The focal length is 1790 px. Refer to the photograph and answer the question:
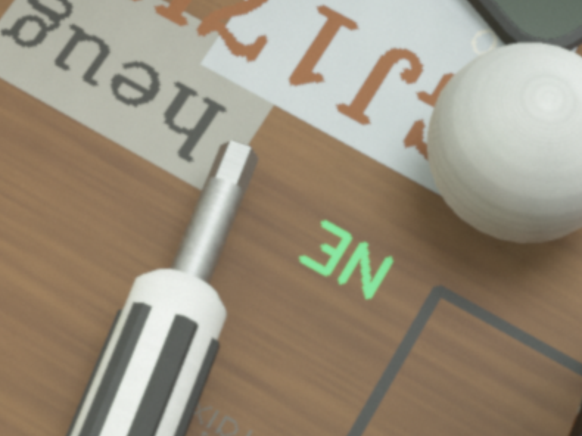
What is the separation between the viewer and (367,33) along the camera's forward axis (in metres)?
0.418

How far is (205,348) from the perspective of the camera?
36.8 cm

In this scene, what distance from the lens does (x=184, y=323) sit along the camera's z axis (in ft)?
1.192

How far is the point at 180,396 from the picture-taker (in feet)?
1.186

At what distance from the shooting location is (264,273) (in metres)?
0.392

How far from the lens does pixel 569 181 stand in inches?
14.49

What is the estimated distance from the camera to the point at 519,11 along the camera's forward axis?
0.415m

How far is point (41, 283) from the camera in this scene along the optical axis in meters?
0.387
